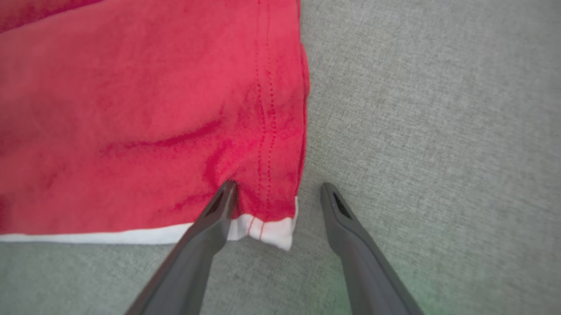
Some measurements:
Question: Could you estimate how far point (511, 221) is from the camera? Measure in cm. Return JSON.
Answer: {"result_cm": 8.1}

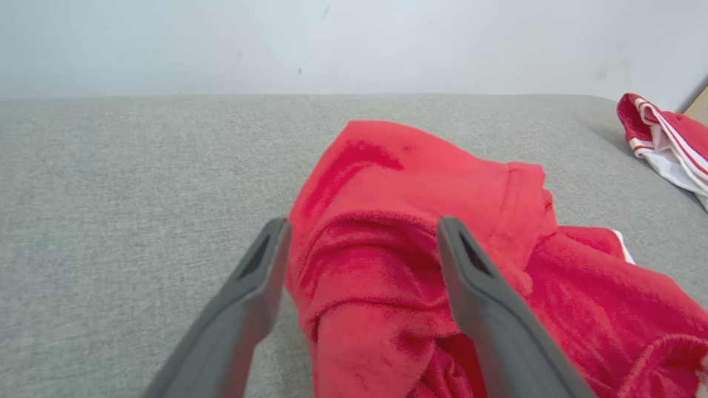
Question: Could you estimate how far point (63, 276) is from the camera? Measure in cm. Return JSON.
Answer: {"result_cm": 14.2}

